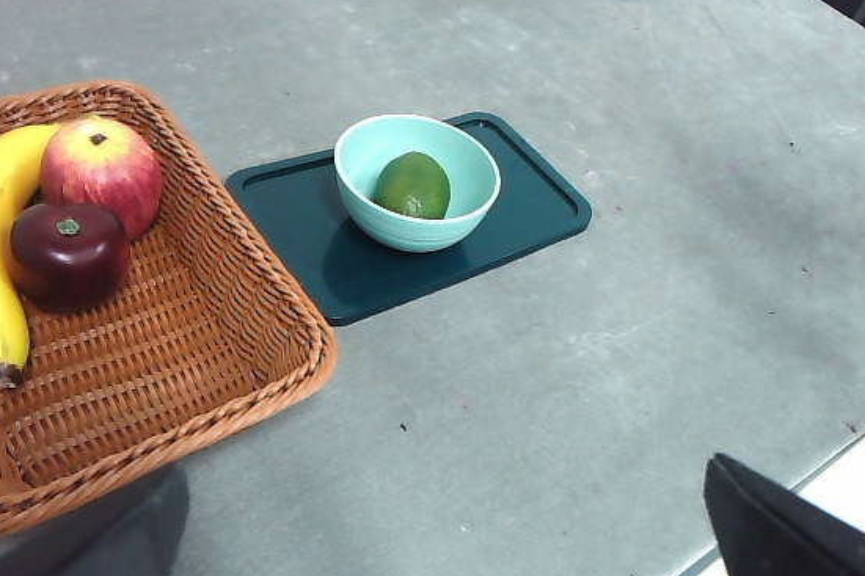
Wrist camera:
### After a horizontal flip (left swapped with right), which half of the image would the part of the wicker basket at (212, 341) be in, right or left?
right

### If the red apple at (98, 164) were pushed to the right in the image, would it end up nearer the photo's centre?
yes

